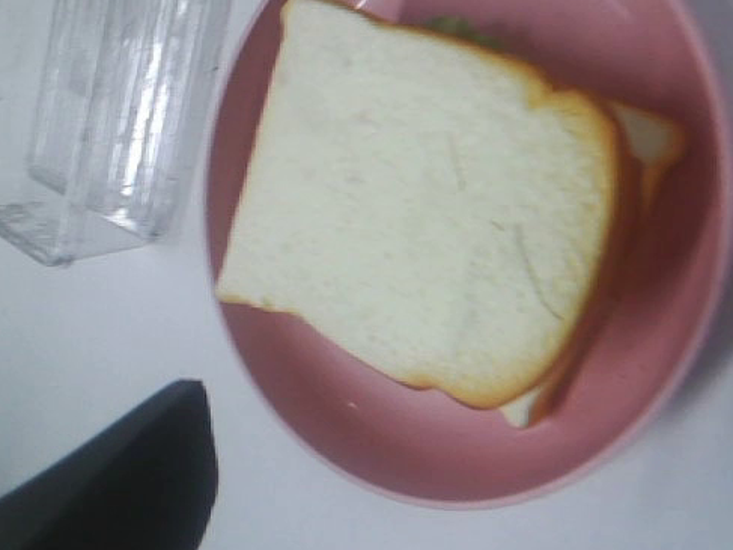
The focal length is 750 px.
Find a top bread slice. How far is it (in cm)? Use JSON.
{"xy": [432, 204], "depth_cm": 22.5}
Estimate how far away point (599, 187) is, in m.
0.20
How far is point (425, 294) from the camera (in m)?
0.23
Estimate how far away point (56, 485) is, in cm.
8.6
